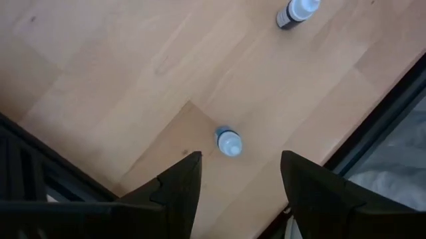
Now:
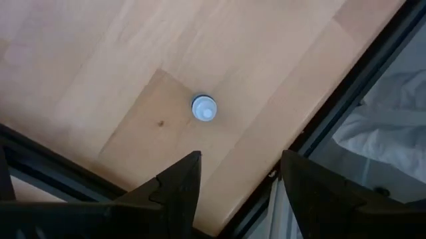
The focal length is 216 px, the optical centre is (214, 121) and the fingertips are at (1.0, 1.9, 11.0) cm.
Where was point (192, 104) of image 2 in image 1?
[218, 138]
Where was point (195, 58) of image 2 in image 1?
[223, 93]
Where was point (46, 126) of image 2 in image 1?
[81, 146]
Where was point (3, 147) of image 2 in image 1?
[41, 164]
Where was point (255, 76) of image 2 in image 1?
[277, 115]
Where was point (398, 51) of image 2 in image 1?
[418, 98]
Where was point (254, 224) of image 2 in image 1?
out of view
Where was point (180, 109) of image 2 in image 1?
[204, 140]
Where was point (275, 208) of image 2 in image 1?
out of view
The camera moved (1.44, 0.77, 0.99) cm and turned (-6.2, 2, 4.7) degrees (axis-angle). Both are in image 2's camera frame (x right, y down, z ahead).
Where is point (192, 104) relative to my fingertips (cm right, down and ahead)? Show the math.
Same point in image 1: (218, 138)
Lens distortion: small
Without the rotation = (218, 138) rotated by (6.2, -2, -4.7) degrees = (211, 115)
Parallax in x = 211 - 192 = 19 px
Pixels from centre = 211 - 214 = -3 px
Depth = (focal length × move right - pixels from centre × move ahead) / parallax = (216 × 1.44 - (-3) × 0.99) / 19 = (311.04 - (-2.97)) / 19 = 314.01 / 19 = 16.5 cm
Right of the camera = (x - centre x) × depth / focal length = (192 - 214) × 16.5 / 216 = -1.7 cm
Down from the camera = (y - centre y) × depth / focal length = (104 - 121) × 16.5 / 216 = -1.3 cm
From the fingertips = (right, down, depth) - fingertips = (-1.7, -1.3, 16.5) - (1.0, 1.9, 11.0) = (-2.7, -3.2, 5.5) cm
Would closing now pinch that exact spot? no
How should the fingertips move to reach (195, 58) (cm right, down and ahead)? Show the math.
Same point in image 1: (223, 93)
Lens distortion: small
Without the rotation = (223, 93) rotated by (6.2, -2, -4.7) degrees = (212, 69)
Parallax in x = 212 - 195 = 17 px
Pixels from centre = 212 - 214 = -2 px
Depth = (focal length × move right - pixels from centre × move ahead) / parallax = (216 × 1.44 - (-2) × 0.99) / 17 = (311.04 - (-1.98)) / 17 = 313.02 / 17 = 18.4 cm
Right of the camera = (x - centre x) × depth / focal length = (195 - 214) × 18.4 / 216 = -1.6 cm
Down from the camera = (y - centre y) × depth / focal length = (58 - 121) × 18.4 / 216 = -5.4 cm
From the fingertips = (right, down, depth) - fingertips = (-1.6, -5.4, 18.4) - (1.0, 1.9, 11.0) = (-2.6, -7.3, 7.4) cm
Would closing now pinch that exact spot? no
